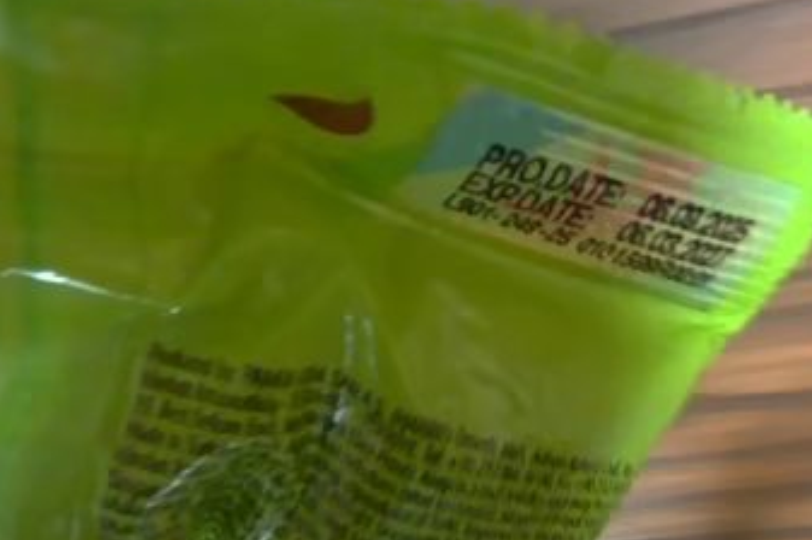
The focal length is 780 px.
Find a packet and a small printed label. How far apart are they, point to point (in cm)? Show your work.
Packet: pixel (249, 268), depth ≈ 8.4 cm
Small printed label: pixel (560, 184), depth ≈ 8.3 cm
Difference in the image plane ≈ 3.5 cm
Depth difference = 8.4 − 8.3 = 0.1 cm
Total distance = √(difference in the image plane² + depth difference²) = √(3.5² + 0.1²) = 3.5 cm
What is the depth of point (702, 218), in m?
0.086
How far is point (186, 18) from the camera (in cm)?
8.0
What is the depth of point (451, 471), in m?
0.086
